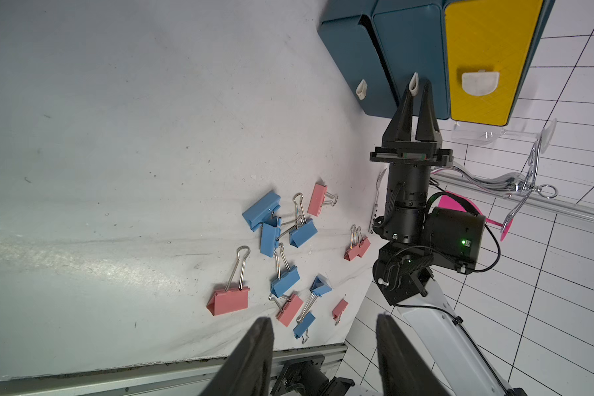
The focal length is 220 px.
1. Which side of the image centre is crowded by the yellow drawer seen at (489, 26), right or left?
Right.
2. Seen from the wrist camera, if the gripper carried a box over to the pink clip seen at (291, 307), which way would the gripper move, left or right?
Left.
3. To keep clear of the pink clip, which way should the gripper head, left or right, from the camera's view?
Right.
